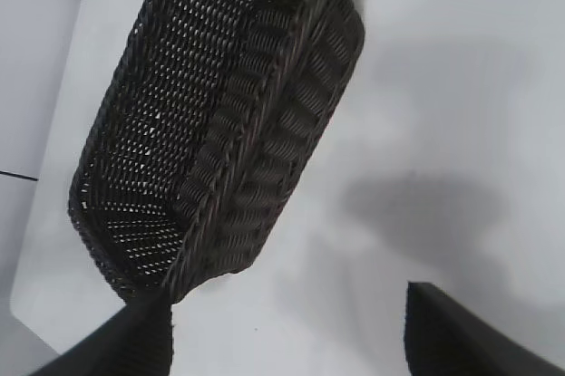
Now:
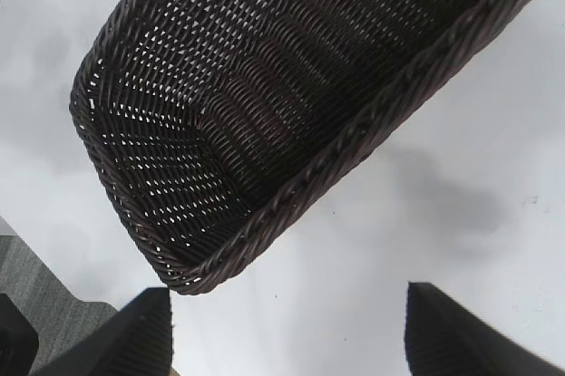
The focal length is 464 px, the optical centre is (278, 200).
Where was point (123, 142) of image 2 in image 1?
[109, 227]
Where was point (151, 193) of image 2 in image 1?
[131, 256]
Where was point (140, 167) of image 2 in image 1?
[122, 241]
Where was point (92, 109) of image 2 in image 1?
[85, 208]
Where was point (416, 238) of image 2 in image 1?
[345, 232]
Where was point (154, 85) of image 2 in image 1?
[133, 183]
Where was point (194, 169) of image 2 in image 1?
[171, 238]
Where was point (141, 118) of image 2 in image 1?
[125, 209]
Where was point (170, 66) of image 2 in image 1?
[142, 166]
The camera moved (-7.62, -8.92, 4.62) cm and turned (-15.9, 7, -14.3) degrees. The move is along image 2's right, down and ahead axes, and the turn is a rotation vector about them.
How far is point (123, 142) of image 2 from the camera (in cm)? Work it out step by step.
In image 1: (109, 227)
Lens distortion: small
With the camera's turn undone = (109, 227) rotated by (15.9, -7, 14.3) degrees = (49, 41)
Disparity in y = 41 - 142 = -101 px
Pixels from centre = 41 - 200 = -159 px
Depth = (focal length × move down - pixels from centre × move ahead) / disparity = (464 × (-8.92) - (-159) × 4.62) / (-101) = (-4138.88 - (-734.58)) / (-101) = -3404.3 / (-101) = 33.7 cm
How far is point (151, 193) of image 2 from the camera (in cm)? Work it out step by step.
In image 1: (131, 256)
Lens distortion: small
With the camera's turn undone = (131, 256) rotated by (15.9, -7, 14.3) degrees = (70, 79)
Disparity in y = 79 - 193 = -114 px
Pixels from centre = 79 - 200 = -121 px
Depth = (focal length × move down - pixels from centre × move ahead) / disparity = (464 × (-8.92) - (-121) × 4.62) / (-114) = (-4138.88 - (-559.02)) / (-114) = -3579.86 / (-114) = 31.4 cm
